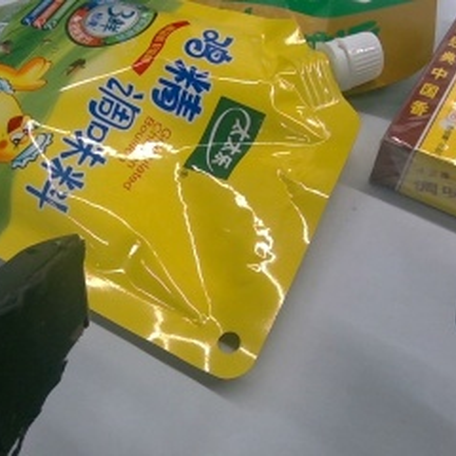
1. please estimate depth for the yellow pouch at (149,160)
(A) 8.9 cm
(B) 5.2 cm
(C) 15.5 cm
(C)
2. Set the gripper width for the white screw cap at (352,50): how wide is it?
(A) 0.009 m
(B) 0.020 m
(B)
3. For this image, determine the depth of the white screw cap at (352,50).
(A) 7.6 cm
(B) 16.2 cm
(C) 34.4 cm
(B)
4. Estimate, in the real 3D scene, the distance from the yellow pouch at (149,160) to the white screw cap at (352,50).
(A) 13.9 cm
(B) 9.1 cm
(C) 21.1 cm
(B)
